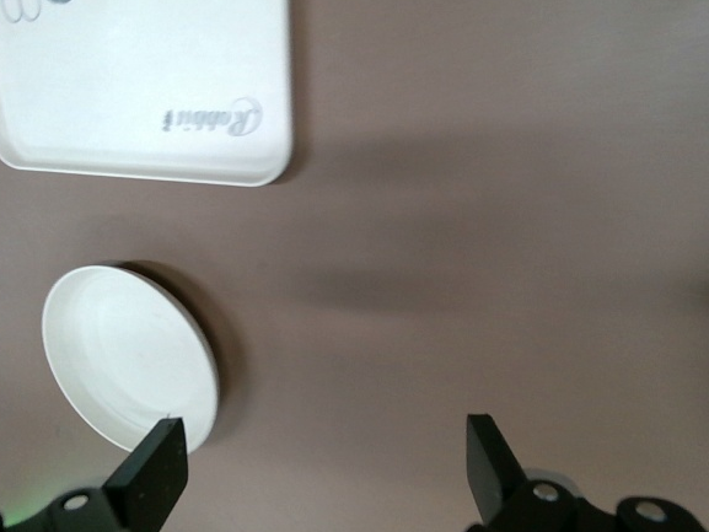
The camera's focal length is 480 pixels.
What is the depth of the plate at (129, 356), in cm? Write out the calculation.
Real span ~ 19.4 cm
Edge pixels: (55, 284), (207, 436)
Span in the image = sqrt((207 - 55)**2 + (436 - 284)**2) = 215 px
Depth = focal length * real span / span in the image = 480 * 19.4 / 215 = 43.3 cm
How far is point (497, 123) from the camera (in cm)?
29.1
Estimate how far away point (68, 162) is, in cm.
41.7
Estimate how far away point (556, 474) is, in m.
0.35
